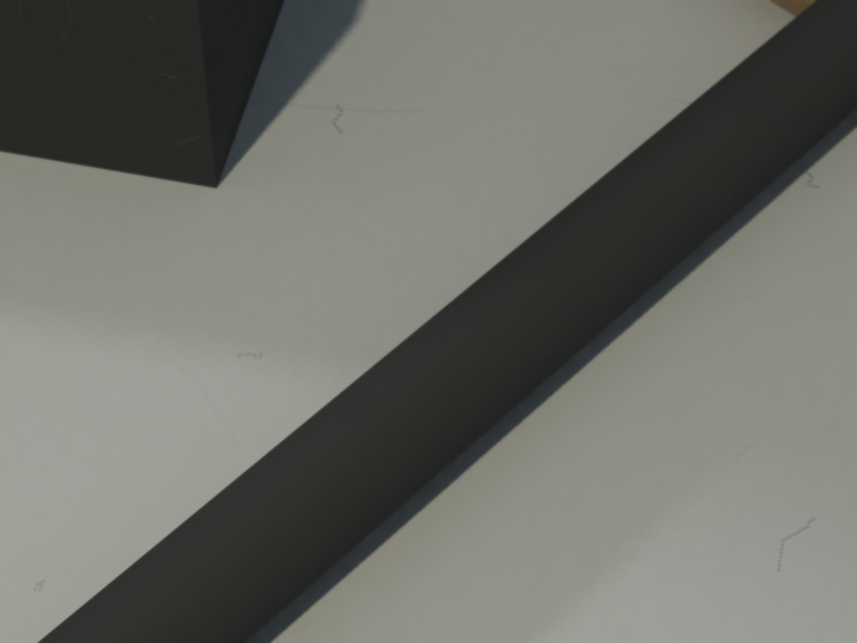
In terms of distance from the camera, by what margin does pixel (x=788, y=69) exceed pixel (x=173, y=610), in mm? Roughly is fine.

Just about 83 mm.

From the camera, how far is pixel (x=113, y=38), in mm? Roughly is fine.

I'd estimate 449 mm.

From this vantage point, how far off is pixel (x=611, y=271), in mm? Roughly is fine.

Pixel (x=611, y=271) sits about 440 mm away.

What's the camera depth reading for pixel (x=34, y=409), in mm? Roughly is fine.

The camera is 444 mm from pixel (x=34, y=409).

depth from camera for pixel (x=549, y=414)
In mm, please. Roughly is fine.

It's about 445 mm away.

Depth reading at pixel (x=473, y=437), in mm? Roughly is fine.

About 425 mm from the camera.

